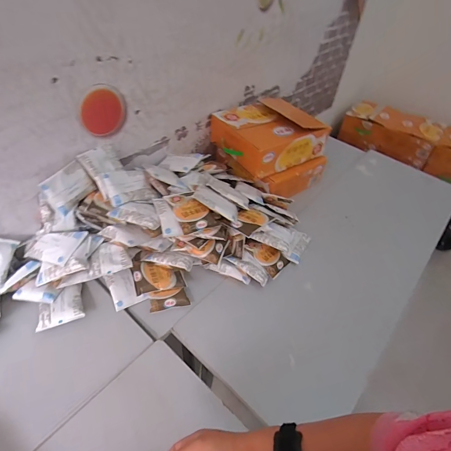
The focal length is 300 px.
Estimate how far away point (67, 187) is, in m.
0.71
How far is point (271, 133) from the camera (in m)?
0.98
